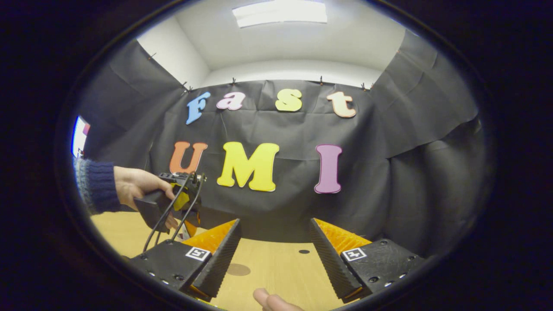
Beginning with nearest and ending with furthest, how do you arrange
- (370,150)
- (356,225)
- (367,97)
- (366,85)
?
(356,225) < (370,150) < (367,97) < (366,85)

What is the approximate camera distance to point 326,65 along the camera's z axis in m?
1.770

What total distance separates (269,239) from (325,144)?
0.715 metres

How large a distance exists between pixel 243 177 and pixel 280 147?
310mm

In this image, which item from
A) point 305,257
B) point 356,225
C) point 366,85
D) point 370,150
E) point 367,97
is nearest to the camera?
point 305,257

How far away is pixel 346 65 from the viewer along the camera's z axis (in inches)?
68.93

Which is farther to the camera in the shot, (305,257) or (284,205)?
(284,205)

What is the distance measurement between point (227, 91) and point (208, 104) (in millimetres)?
239

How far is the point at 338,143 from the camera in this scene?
784mm

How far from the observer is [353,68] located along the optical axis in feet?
5.605

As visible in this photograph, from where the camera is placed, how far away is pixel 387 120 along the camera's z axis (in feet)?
2.334

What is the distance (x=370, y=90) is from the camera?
2.974ft

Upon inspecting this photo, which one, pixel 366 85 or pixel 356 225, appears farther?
pixel 366 85

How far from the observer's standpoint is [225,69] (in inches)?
83.48

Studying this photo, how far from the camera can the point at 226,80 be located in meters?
1.943

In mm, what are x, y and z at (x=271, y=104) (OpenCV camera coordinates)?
(-46, -480, 1001)

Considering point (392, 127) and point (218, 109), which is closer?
point (392, 127)

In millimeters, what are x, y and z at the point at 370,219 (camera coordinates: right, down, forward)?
(552, 411, 614)

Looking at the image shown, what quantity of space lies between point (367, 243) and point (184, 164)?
3.717 ft

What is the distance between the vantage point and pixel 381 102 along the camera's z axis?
777mm

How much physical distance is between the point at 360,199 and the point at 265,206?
55.2cm

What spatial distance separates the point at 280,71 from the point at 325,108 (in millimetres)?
1483

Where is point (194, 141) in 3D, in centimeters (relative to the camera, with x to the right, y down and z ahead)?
(-66.9, -15.3, 96.0)
